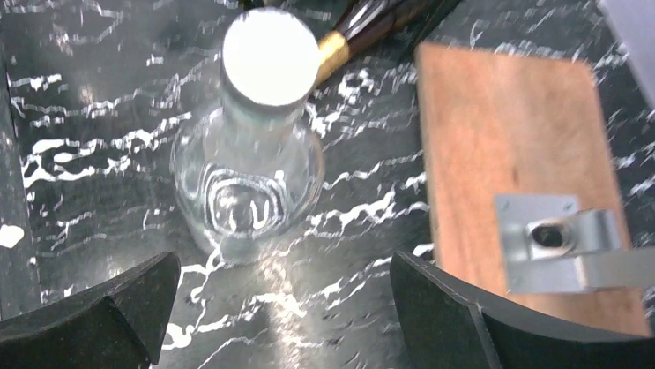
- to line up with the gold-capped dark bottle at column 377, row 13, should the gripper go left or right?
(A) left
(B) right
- (B) right
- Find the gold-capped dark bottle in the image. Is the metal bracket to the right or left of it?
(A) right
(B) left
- (A) right
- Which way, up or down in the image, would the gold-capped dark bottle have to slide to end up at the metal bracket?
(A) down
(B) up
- (A) down
